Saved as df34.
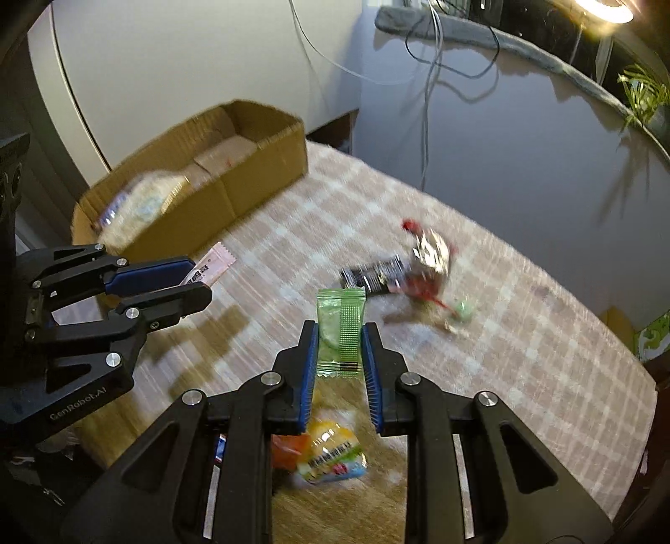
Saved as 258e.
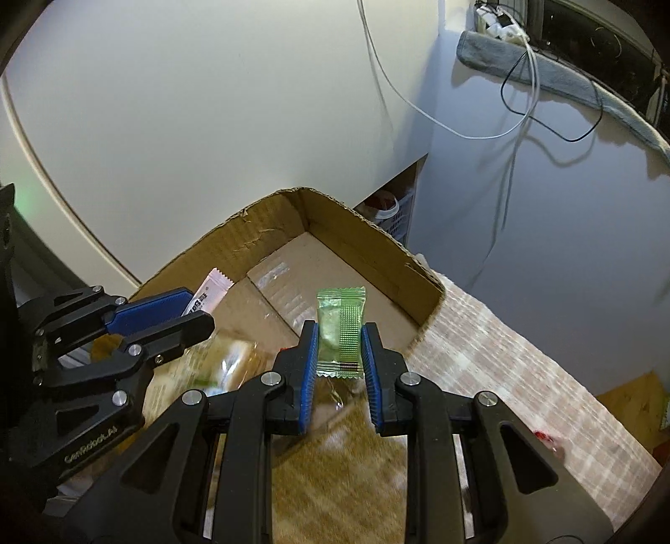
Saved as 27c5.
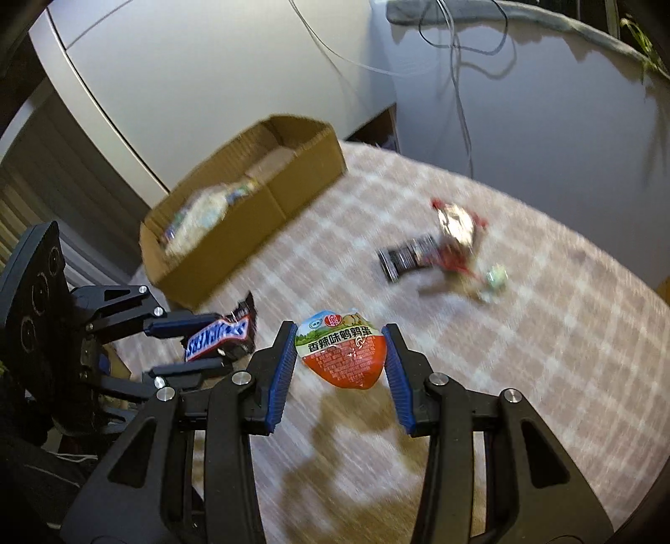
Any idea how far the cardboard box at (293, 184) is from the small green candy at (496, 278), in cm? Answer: 21.2
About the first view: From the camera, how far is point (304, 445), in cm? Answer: 12.3
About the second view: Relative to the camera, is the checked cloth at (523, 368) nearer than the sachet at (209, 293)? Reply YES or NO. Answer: NO.
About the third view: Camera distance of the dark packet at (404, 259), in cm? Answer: 20.7
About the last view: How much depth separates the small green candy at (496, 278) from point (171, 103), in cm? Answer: 11.2
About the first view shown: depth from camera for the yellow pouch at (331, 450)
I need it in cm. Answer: 12.3
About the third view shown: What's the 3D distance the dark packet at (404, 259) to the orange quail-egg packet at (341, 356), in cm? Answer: 12.2
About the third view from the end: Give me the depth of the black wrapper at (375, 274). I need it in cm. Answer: 19.7
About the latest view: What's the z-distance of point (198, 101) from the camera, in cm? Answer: 31.7
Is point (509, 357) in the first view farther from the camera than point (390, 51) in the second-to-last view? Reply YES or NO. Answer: NO.
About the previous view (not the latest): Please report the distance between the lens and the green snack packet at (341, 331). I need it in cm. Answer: 12.8
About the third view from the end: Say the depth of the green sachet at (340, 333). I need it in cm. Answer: 12.6
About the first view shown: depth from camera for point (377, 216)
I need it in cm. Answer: 23.9
